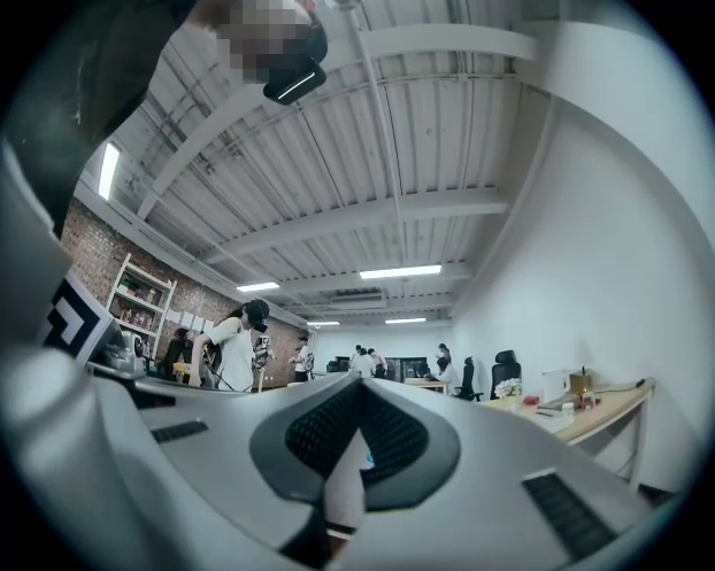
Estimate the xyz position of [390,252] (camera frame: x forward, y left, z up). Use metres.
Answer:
(3.189, -0.613, 0.627)

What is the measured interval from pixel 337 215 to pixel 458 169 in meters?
1.624

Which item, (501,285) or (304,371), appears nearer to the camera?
(501,285)

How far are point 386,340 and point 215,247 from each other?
5.341m

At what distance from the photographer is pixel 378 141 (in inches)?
58.68

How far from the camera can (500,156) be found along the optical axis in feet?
4.496

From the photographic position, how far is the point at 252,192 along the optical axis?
80.45 inches

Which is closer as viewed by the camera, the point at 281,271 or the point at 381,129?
the point at 381,129

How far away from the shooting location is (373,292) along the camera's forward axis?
4.783m

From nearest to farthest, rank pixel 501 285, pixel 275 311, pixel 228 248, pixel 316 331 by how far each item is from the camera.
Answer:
pixel 501 285 < pixel 228 248 < pixel 275 311 < pixel 316 331

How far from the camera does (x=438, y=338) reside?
5082mm

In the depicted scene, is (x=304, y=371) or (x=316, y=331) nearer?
(x=304, y=371)

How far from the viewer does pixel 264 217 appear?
2489 mm

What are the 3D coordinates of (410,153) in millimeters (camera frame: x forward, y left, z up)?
(1579, -575, 1441)

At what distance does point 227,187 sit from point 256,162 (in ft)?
2.248

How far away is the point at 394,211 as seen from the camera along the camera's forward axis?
198.4cm

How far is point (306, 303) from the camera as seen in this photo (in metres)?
5.232

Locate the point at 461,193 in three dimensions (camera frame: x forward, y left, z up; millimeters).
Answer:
(1811, -1282, 1144)

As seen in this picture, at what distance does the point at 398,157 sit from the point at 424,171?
1.190 feet

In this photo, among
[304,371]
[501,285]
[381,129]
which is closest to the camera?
[381,129]

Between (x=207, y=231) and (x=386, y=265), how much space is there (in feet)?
12.103

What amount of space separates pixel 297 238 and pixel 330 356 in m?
4.530

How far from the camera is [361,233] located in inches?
109.60
